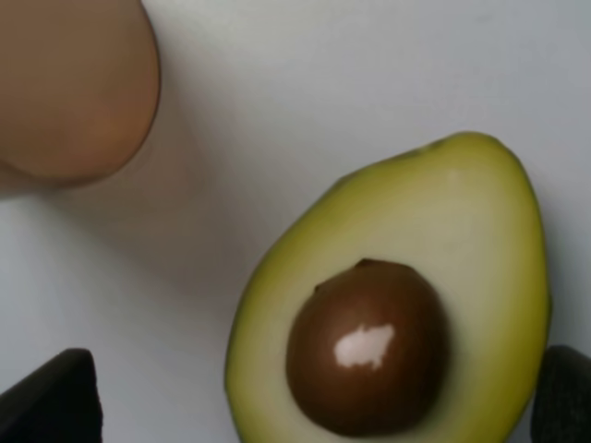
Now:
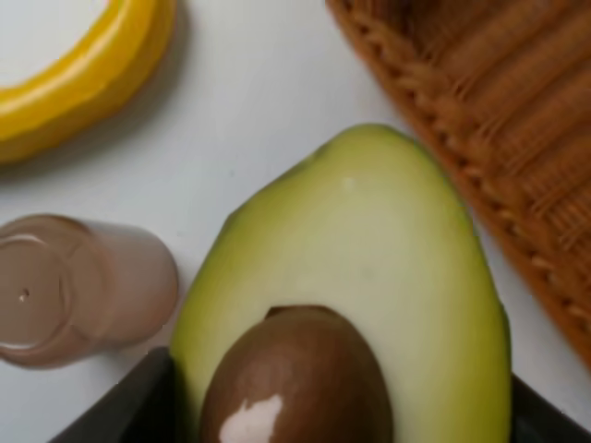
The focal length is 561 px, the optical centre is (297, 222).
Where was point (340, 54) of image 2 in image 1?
out of view
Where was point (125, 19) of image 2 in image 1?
out of view
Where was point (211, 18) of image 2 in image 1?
out of view
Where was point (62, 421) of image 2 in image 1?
on the gripper
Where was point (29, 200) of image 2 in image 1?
out of view
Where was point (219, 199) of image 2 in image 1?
out of view
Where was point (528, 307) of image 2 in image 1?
out of view
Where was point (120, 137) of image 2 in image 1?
out of view
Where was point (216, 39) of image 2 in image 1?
out of view
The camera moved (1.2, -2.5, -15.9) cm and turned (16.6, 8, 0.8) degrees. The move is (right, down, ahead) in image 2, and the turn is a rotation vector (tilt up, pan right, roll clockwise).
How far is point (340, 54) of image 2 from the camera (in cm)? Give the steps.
In image 1: out of view, so can't triangulate
Depth by eye ≈ 29.4 cm
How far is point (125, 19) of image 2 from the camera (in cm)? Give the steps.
In image 1: out of view, so can't triangulate
Depth by eye ≈ 25.1 cm
